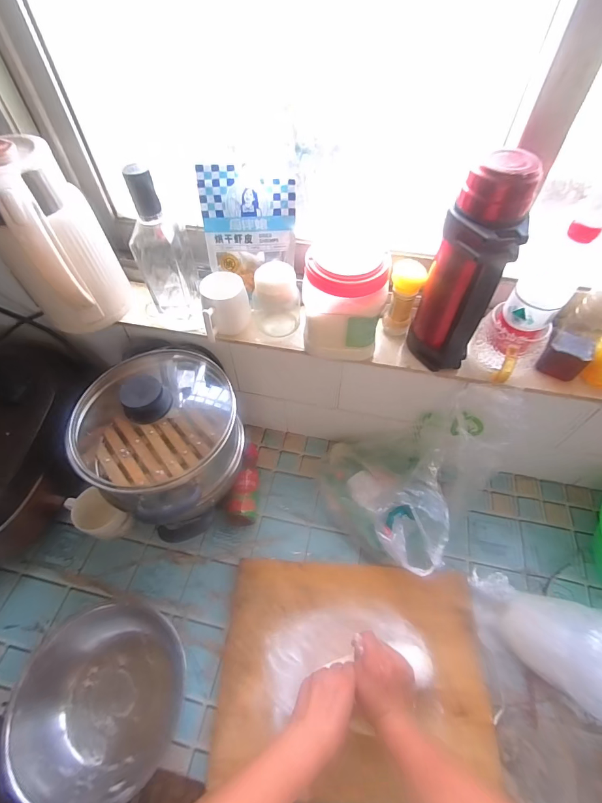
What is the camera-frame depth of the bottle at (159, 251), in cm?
56.5
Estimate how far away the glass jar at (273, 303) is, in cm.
60.6
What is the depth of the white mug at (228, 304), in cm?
59.8
